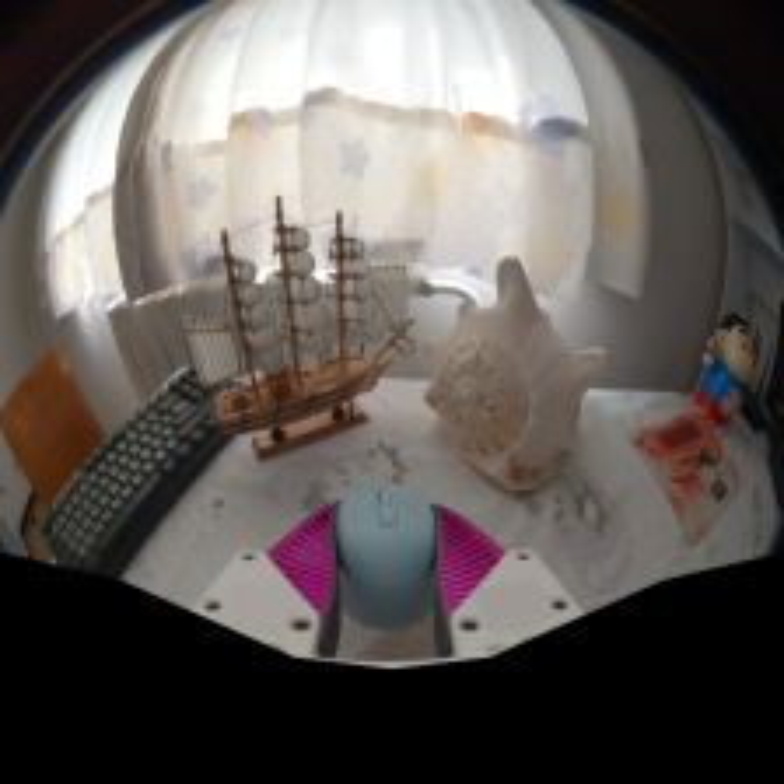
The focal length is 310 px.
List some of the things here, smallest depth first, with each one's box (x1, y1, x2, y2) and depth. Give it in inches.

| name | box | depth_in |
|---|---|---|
| wooden model sailing ship | [217, 196, 413, 444] | 9.9 |
| white conch seashell | [420, 259, 606, 490] | 10.0 |
| white radiator | [108, 262, 466, 402] | 22.3 |

